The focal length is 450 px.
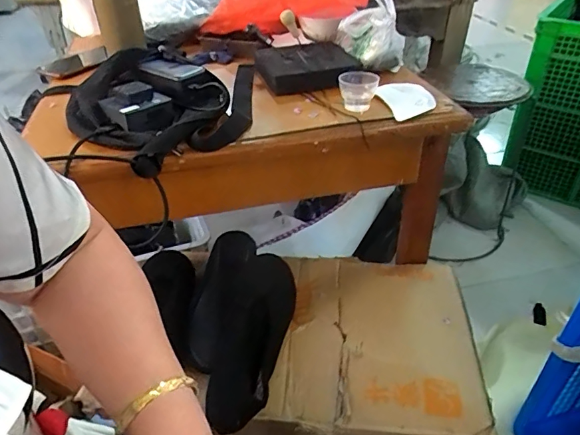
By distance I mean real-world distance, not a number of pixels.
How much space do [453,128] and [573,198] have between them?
3.217 ft

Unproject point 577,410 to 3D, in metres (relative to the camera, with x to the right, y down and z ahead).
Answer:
(0.525, 0.353, 0.818)

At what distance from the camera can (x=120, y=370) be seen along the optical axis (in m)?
0.301

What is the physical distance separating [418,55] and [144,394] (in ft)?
5.635

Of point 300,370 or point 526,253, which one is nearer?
point 300,370

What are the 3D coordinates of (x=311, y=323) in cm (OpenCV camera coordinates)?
(3.2, 15.9, 67.3)

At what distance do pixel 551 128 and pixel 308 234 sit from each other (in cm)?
74.5

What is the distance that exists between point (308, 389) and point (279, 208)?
69.4cm

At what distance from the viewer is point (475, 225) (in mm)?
1265

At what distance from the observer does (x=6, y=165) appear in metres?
0.266

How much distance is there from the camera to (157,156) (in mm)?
548

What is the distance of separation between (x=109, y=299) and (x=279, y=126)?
36.8 cm

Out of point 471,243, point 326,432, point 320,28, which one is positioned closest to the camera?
point 326,432

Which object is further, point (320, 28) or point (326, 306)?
point (320, 28)

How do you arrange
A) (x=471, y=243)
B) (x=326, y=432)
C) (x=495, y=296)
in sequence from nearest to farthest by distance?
(x=326, y=432) < (x=495, y=296) < (x=471, y=243)

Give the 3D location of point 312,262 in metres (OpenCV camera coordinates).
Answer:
(0.040, 0.079, 0.789)

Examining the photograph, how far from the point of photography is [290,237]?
44.67 inches

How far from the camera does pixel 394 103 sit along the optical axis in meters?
0.621

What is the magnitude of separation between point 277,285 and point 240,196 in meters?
0.154

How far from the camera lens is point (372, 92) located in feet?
2.059

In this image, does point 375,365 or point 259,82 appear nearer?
point 375,365

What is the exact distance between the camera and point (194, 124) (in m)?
0.567

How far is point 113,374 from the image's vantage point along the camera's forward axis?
301mm
